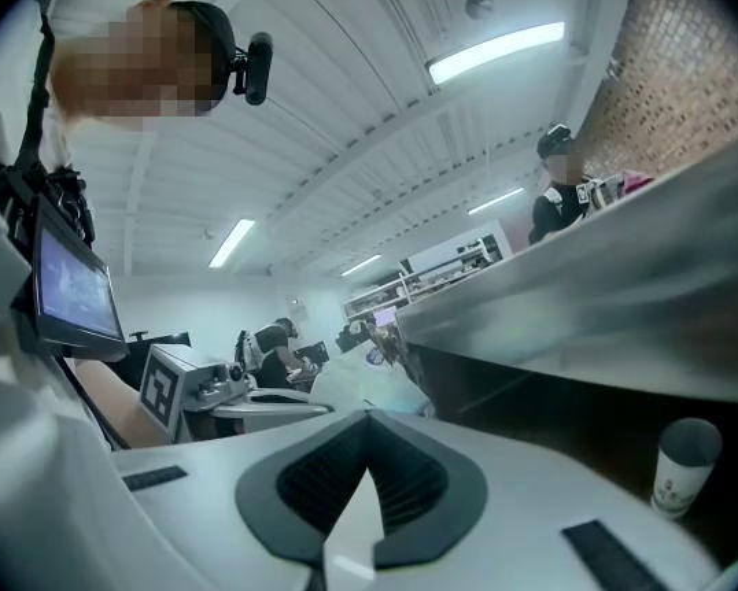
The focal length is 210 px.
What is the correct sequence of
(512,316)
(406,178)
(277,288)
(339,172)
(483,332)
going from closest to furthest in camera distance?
1. (512,316)
2. (483,332)
3. (339,172)
4. (406,178)
5. (277,288)

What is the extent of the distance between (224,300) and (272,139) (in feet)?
8.979

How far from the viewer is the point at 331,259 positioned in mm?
4255

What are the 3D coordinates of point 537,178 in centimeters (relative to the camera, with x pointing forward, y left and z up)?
(299.5, -317.6, 226.1)

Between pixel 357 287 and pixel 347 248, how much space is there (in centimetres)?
94.6

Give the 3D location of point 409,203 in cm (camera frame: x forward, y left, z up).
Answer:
(310.7, -63.8, 146.6)

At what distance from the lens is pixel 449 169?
2.676 m

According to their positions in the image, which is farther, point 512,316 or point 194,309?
point 194,309

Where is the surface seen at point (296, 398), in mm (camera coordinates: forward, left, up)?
(186, 72, -102)

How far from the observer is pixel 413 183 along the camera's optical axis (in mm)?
2846

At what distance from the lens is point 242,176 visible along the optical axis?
5.788 ft

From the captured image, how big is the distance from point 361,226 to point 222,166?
2351 millimetres

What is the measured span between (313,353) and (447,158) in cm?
345.2

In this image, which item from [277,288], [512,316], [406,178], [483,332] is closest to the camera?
[512,316]

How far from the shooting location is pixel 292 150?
5.635 feet

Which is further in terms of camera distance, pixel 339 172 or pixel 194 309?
pixel 194 309

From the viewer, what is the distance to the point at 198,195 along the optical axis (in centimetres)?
170.2

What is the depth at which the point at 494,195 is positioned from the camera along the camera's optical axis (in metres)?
3.416

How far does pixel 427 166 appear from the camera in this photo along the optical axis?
2527 millimetres

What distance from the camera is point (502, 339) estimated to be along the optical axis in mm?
137

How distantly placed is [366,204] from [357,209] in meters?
0.166

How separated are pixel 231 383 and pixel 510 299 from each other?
24.8 cm

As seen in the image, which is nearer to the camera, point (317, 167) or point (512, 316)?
point (512, 316)
